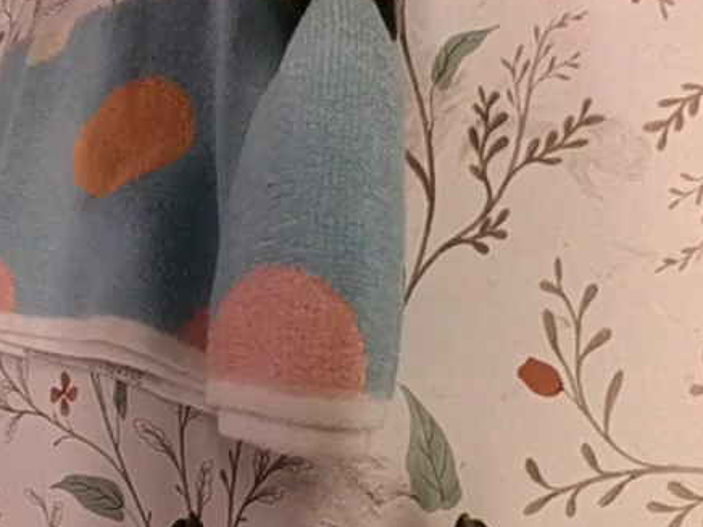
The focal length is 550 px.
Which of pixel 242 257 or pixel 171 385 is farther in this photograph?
pixel 171 385

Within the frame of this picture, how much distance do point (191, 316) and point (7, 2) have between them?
10.12 inches

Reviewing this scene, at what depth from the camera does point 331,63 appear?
10.3cm

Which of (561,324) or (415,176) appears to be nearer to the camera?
(561,324)

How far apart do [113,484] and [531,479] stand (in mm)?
124

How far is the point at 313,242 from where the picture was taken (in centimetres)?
9.5

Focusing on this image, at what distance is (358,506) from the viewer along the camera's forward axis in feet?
0.421

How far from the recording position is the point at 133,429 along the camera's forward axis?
0.155 metres

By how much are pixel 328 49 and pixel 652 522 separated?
0.127 m

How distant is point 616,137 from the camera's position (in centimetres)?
12.9

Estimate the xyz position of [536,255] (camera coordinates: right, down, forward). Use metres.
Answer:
(0.045, -0.002, 0.130)

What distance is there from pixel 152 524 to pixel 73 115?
146 millimetres

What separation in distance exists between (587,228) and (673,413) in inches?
1.94

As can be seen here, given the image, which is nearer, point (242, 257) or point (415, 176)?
point (242, 257)

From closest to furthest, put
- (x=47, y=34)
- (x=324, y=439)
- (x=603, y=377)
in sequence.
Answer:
1. (x=324, y=439)
2. (x=603, y=377)
3. (x=47, y=34)

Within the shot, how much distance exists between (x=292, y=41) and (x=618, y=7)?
9.9 centimetres

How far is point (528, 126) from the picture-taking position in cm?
13.8

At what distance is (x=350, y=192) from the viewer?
98 millimetres

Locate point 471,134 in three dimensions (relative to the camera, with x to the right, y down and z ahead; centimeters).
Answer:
(3.2, -3.4, 14.3)

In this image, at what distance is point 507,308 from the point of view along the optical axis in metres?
0.129

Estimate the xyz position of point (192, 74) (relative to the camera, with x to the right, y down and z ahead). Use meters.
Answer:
(-0.050, -0.060, 0.162)

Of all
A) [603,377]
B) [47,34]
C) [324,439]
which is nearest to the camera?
[324,439]

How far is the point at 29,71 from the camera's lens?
205 mm
